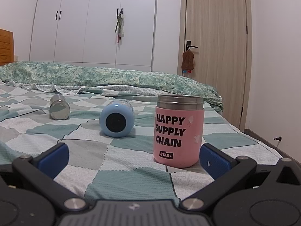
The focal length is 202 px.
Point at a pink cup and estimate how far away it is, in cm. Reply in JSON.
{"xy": [178, 131], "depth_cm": 29.3}
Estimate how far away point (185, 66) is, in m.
2.284
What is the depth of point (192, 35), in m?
2.270
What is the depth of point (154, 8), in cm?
229.9
